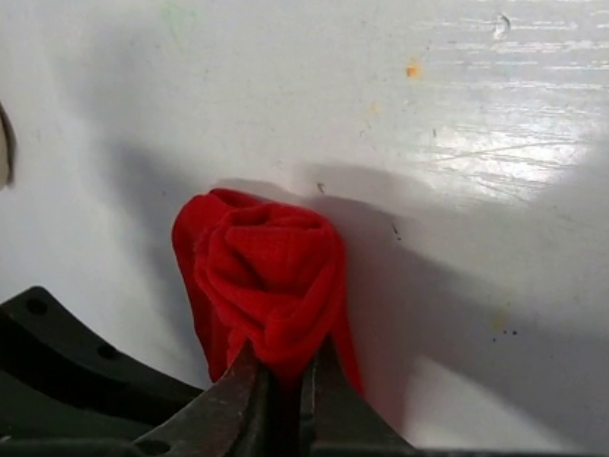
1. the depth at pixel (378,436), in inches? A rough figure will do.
3 inches
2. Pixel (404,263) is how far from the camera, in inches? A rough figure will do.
6 inches
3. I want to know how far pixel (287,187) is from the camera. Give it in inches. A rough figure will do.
6 inches
